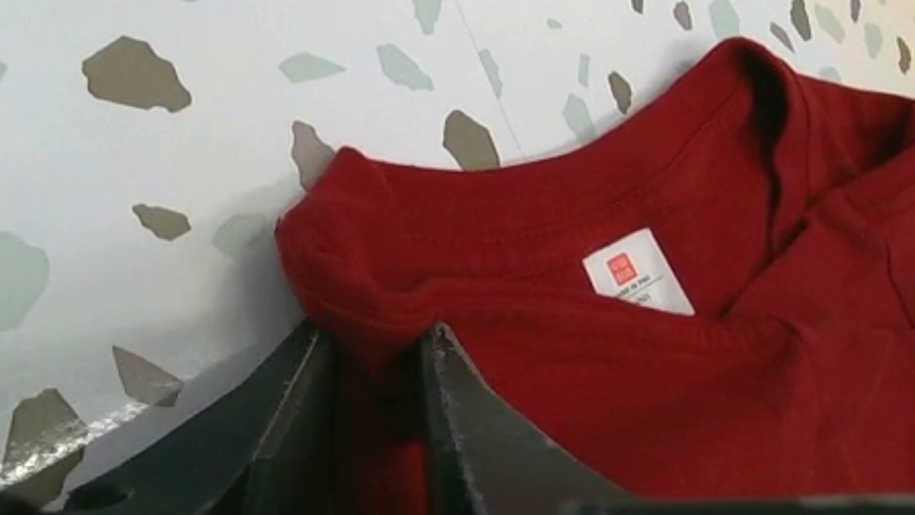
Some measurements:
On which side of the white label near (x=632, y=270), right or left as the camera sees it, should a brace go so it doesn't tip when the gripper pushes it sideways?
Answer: Right
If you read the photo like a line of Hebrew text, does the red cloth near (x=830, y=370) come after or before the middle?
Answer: Before
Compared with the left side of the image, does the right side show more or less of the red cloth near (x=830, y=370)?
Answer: More
